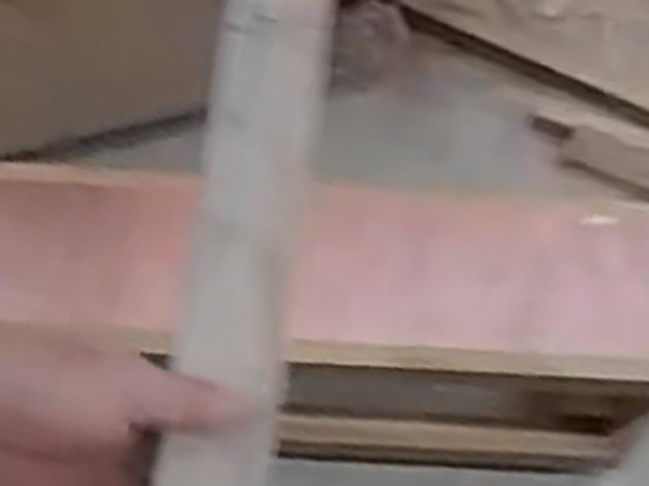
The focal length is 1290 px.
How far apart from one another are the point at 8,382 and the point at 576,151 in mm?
1232

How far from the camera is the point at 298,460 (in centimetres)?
144.1

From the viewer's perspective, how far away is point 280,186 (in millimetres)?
626

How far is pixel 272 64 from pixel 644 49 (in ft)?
3.857

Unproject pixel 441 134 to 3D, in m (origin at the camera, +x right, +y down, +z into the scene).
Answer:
(0.149, -0.137, 1.667)

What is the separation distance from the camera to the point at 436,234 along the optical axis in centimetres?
121.7

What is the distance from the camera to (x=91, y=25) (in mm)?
1342

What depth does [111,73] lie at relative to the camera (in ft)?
4.491

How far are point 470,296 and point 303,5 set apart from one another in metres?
0.564

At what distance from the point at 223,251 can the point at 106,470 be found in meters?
0.117

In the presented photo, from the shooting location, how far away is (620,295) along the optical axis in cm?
118.5

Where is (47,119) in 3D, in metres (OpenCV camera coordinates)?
(-0.298, -0.131, 1.410)

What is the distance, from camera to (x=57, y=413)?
0.536m

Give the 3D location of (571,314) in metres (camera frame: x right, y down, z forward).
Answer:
(0.227, 0.066, 1.183)

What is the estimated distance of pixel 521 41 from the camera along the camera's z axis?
1.711 meters

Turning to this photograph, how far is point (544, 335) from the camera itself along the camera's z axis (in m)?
1.184

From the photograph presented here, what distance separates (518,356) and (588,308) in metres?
0.078

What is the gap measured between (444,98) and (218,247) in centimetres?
111.0
